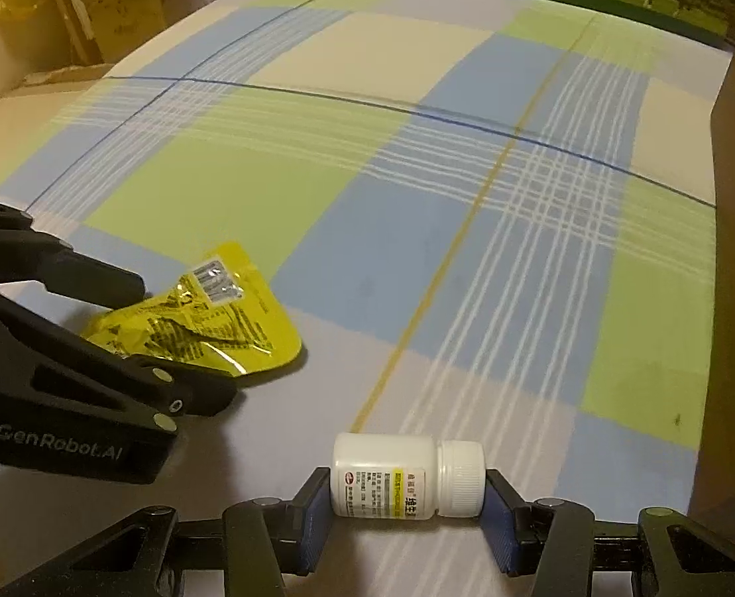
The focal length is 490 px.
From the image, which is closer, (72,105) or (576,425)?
(576,425)

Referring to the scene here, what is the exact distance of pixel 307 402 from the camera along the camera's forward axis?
0.600 ft

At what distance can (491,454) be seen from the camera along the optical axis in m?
0.164

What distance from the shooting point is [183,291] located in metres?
0.205

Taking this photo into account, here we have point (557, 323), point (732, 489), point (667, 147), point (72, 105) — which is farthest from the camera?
point (72, 105)

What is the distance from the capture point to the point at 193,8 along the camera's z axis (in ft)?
3.314

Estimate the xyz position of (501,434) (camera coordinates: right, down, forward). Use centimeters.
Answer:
(4.8, 4.8, 16.9)

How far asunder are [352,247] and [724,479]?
18.4 centimetres

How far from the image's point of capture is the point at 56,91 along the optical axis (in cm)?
110.9

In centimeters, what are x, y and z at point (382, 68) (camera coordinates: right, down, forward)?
(0.9, -17.8, 35.4)

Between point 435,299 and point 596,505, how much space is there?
4.19 inches

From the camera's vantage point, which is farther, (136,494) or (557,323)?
(557,323)

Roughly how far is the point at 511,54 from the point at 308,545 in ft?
1.305

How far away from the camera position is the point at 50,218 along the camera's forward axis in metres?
0.277

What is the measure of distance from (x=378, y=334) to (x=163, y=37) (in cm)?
46.7

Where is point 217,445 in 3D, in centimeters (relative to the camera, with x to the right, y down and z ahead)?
(-5.7, 5.3, 17.4)

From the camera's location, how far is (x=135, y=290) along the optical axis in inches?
8.35

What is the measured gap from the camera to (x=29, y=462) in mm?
83

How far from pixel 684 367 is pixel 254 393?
180mm

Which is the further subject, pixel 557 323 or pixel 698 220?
pixel 698 220

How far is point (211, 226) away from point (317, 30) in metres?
0.274

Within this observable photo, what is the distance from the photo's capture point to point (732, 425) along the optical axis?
13.5 cm

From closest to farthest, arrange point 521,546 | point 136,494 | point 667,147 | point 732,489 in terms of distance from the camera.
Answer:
point 521,546
point 732,489
point 136,494
point 667,147
